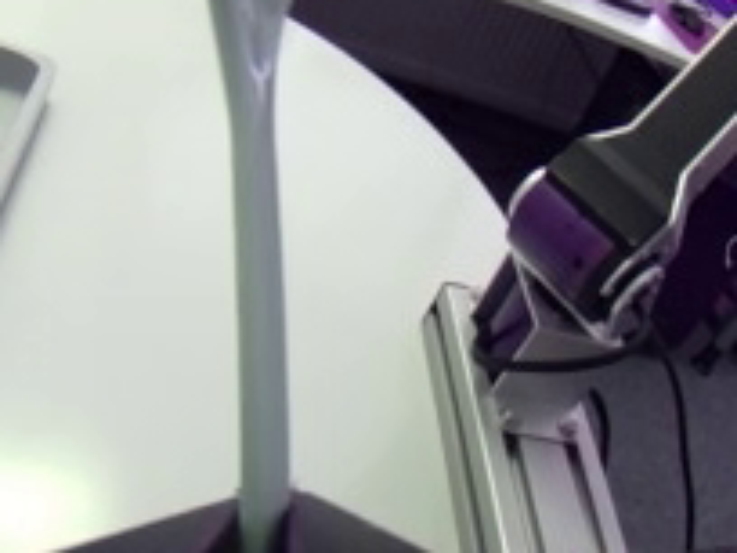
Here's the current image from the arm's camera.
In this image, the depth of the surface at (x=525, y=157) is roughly 2382 mm.
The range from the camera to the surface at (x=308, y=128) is 682 mm.
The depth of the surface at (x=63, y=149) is 542 mm.
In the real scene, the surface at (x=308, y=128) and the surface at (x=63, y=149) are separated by 218 mm, point to point.
